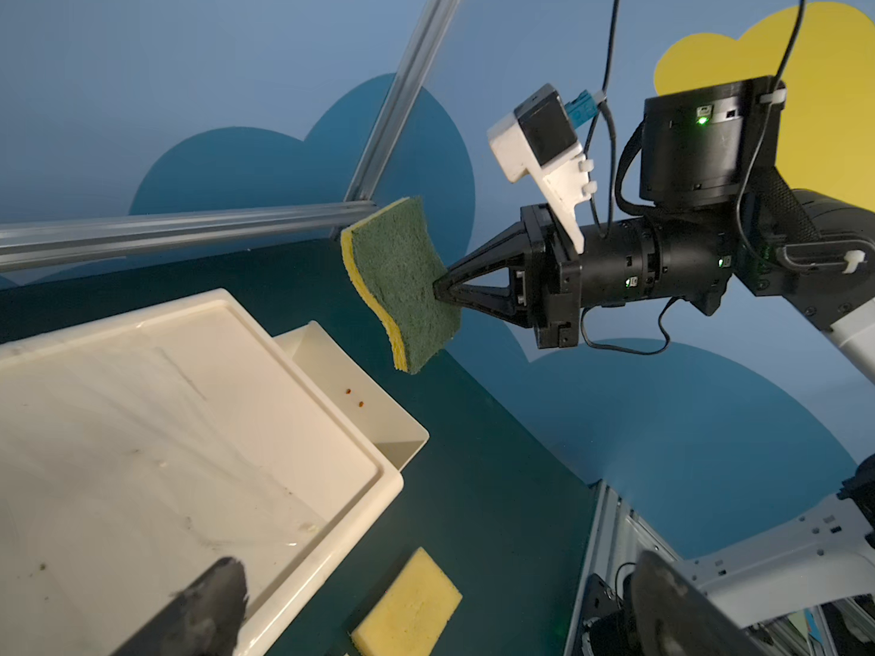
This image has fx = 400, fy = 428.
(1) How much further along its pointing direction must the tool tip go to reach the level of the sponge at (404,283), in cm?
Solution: 21.0
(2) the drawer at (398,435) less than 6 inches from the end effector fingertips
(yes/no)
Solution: no
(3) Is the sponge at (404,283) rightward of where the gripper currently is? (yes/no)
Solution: no
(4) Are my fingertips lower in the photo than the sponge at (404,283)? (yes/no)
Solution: yes
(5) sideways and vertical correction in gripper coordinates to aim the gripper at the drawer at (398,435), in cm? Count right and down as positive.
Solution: [-4.3, 20.8]
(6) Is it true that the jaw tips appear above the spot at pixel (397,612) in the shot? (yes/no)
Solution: yes
